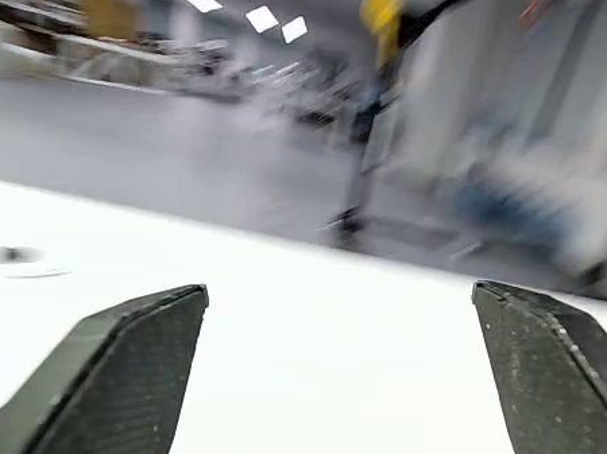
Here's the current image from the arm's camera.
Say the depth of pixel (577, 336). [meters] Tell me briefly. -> Looking through the camera, pixel (577, 336) is about 0.062 m away.
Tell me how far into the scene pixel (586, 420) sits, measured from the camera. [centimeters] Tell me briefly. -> The depth of pixel (586, 420) is 5.4 cm.
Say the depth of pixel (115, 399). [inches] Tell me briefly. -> The distance from the camera to pixel (115, 399) is 2.5 in.
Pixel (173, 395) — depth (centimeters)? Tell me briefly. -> The camera is separated from pixel (173, 395) by 8.4 cm.
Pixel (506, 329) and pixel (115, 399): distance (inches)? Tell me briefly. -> The distance separating pixel (506, 329) and pixel (115, 399) is roughly 2.9 in.
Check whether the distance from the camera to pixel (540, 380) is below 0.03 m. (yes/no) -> No.
